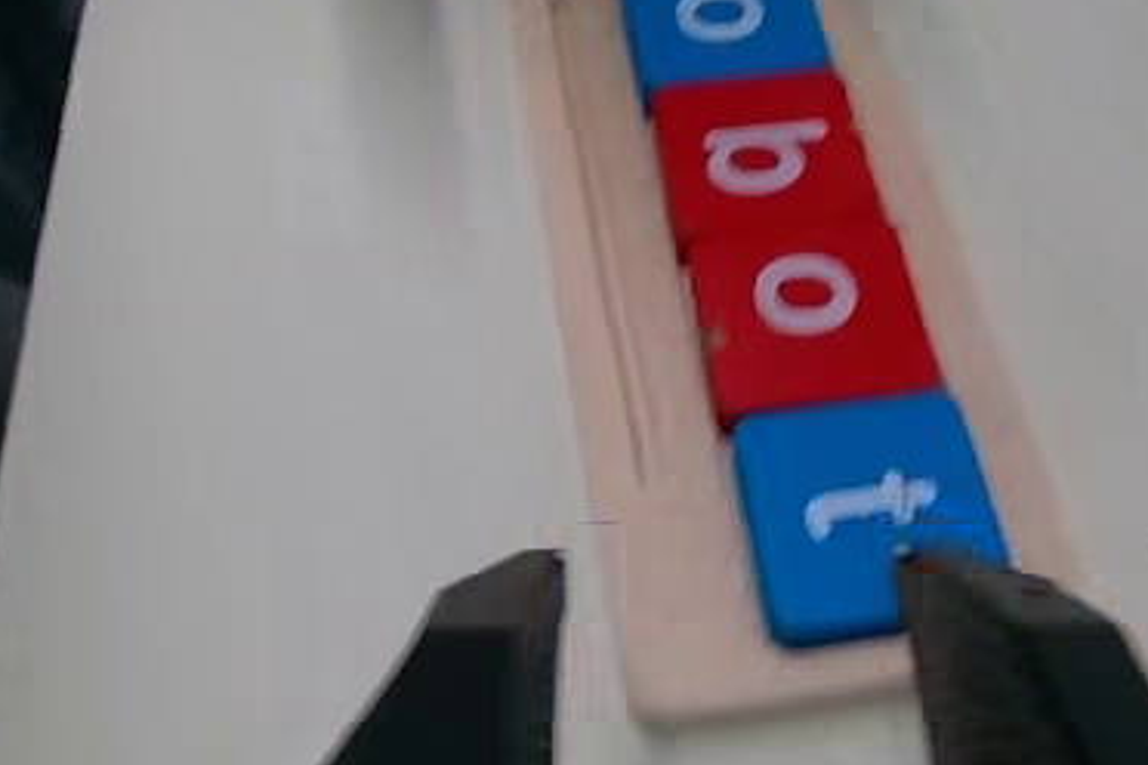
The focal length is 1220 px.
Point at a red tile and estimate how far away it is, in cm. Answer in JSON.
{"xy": [806, 306], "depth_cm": 16.2}
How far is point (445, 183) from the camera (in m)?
0.188
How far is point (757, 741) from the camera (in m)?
0.137
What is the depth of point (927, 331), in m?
0.160
